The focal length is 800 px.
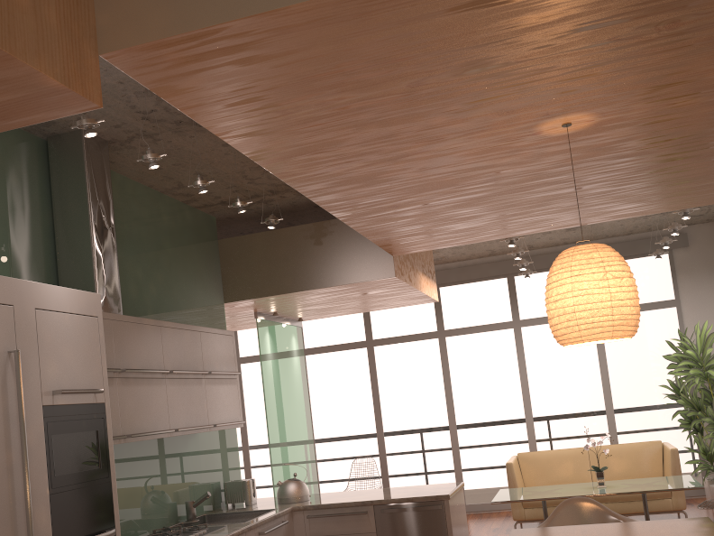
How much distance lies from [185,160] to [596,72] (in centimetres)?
313

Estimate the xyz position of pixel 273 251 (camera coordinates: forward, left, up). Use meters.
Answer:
(6.95, 0.73, 0.14)

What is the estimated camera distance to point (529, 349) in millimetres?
10559

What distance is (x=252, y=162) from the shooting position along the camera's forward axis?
5.77 meters

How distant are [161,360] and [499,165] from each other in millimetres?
2396

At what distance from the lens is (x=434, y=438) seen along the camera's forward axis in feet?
35.2

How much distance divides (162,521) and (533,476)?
5.08 m

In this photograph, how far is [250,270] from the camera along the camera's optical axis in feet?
22.9

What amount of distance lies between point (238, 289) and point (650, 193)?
346 cm

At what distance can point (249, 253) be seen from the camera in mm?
7013

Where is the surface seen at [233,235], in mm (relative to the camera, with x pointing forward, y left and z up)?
(7892, 1216, 321)

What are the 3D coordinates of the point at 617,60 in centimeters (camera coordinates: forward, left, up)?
(315, -100, 79)

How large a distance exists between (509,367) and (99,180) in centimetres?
704

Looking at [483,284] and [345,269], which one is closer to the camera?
[345,269]

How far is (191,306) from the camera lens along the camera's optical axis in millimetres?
6386

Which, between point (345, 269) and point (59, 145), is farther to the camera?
point (345, 269)

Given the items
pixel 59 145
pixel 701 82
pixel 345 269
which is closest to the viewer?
pixel 701 82

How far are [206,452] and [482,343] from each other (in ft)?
17.7

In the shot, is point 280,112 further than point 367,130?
No

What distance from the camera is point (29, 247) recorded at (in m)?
4.54

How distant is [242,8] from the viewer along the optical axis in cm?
248

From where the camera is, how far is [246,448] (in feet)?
37.4

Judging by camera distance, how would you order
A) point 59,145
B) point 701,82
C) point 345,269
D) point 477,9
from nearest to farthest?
point 477,9
point 701,82
point 59,145
point 345,269
